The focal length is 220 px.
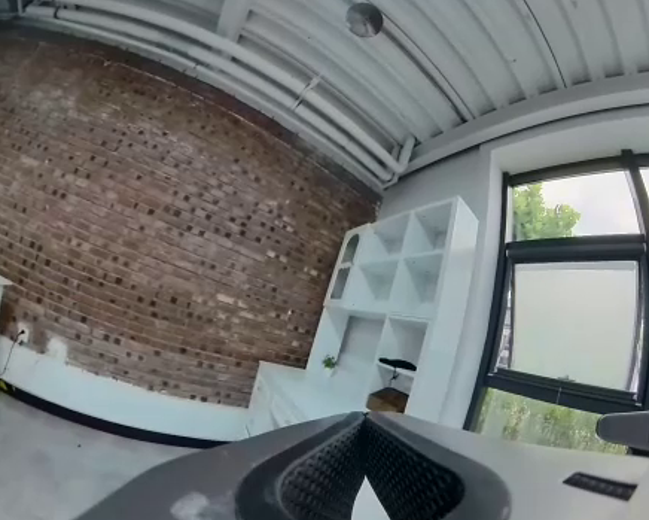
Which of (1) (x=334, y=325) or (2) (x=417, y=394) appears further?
(1) (x=334, y=325)

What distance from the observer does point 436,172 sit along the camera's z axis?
174.9cm

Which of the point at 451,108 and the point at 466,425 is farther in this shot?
the point at 451,108

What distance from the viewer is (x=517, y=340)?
97.7 cm

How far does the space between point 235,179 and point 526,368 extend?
7.298 ft

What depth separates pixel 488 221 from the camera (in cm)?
115.2

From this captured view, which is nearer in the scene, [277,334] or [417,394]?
[417,394]

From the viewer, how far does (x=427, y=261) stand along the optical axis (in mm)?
1087

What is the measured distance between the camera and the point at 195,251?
1418 millimetres

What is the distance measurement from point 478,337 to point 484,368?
0.671 ft

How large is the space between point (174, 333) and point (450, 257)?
163.3 centimetres

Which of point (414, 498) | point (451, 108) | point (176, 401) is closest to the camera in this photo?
point (414, 498)

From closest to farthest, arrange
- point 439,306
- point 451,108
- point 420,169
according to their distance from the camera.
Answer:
point 439,306 → point 451,108 → point 420,169

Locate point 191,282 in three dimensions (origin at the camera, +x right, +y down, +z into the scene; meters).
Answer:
(-0.863, 0.118, 1.383)

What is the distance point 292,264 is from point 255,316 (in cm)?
47.4

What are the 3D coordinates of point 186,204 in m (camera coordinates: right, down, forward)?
(-0.904, -0.383, 1.420)

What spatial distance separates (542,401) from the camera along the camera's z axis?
0.70m

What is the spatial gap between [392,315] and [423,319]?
0.20 metres

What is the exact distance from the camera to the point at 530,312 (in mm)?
981

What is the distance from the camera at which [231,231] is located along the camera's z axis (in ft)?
5.07

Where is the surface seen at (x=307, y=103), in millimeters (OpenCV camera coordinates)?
(-153, -1172, 1587)

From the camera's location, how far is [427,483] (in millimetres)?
47

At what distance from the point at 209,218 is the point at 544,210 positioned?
7.341 ft
